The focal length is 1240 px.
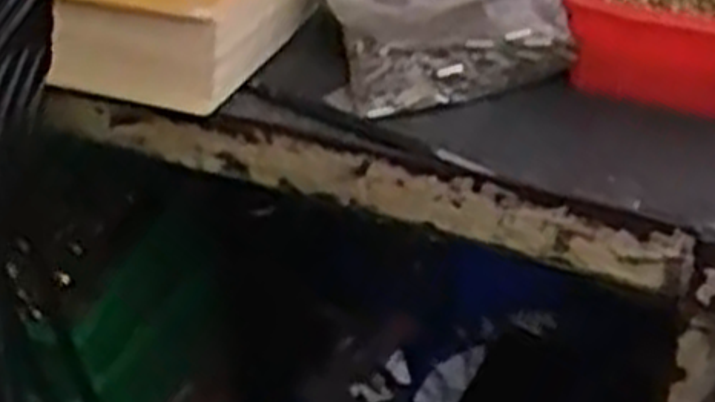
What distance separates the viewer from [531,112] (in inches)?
26.99

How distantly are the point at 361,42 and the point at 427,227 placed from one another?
0.11 metres

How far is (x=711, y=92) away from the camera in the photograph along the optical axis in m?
0.67

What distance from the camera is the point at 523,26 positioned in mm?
641

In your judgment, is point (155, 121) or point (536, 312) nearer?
point (155, 121)

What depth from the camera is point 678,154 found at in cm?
66.3

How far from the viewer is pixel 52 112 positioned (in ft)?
2.30

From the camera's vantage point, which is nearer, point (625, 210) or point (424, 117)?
point (625, 210)

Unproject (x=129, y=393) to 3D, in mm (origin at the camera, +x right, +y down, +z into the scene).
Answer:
(-172, 146, 948)

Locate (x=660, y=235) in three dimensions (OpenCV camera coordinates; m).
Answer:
(0.143, 0.016, 0.580)

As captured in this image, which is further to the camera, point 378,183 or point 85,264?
point 85,264

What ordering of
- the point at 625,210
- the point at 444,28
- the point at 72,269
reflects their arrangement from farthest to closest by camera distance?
the point at 72,269 > the point at 444,28 > the point at 625,210

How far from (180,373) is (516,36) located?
1.476 ft

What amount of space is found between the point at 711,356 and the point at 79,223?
0.56 metres

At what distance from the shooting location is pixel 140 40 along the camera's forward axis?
634mm

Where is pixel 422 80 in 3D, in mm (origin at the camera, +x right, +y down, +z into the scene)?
(35, -65, 669)

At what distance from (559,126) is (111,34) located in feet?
0.81

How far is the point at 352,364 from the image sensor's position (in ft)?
3.29

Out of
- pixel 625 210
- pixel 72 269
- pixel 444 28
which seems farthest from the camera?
pixel 72 269

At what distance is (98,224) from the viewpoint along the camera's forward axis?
99.8cm

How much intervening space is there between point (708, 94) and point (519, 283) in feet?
1.11

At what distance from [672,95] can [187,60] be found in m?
0.27

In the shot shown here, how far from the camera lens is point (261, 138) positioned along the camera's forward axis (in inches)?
25.37
